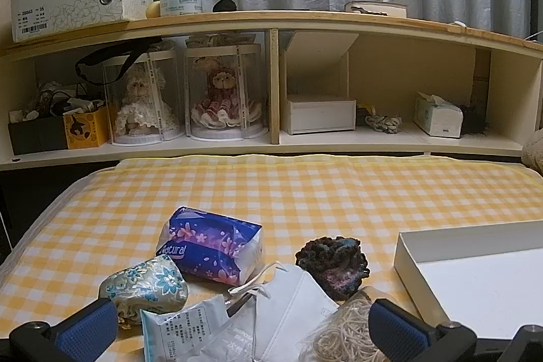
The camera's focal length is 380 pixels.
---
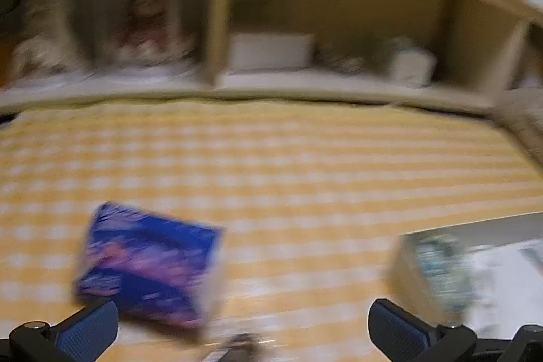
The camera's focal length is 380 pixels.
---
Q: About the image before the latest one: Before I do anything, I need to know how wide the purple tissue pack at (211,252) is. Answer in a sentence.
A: I'd say 0.081 metres.
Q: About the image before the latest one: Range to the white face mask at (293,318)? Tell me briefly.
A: About 0.372 metres from the camera.
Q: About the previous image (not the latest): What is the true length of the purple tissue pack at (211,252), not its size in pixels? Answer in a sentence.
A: It measures roughly 0.131 metres.
